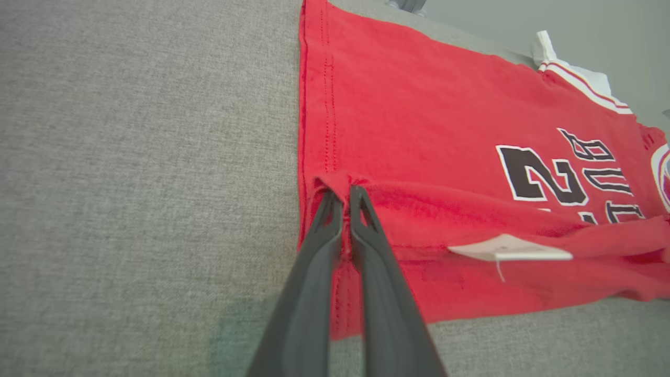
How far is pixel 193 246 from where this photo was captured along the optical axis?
0.108 metres

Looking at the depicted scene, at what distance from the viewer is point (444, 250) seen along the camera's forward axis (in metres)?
0.138

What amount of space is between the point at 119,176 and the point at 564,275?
24.6cm

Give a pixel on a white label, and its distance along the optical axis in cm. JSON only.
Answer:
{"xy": [511, 250], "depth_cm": 14.3}

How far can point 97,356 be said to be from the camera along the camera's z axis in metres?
0.086

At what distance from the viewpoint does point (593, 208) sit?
0.629 feet

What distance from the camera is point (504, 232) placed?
0.155 m

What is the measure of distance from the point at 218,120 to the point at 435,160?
0.441 ft

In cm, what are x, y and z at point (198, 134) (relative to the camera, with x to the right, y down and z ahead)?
(-6.9, -2.3, 12.9)

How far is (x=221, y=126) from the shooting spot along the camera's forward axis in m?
0.134

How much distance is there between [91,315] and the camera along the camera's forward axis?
0.294 ft

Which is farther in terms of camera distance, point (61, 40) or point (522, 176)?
point (522, 176)

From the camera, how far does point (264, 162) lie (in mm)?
132

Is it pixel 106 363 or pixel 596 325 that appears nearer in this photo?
pixel 106 363

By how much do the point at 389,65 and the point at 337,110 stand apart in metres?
0.070

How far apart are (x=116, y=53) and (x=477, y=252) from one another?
0.748 feet

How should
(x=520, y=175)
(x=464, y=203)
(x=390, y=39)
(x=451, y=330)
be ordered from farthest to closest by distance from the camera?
1. (x=390, y=39)
2. (x=520, y=175)
3. (x=464, y=203)
4. (x=451, y=330)

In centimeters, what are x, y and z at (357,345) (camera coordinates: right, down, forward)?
(1.0, 7.3, 11.0)

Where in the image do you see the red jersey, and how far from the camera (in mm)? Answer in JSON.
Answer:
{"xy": [419, 120], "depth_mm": 181}
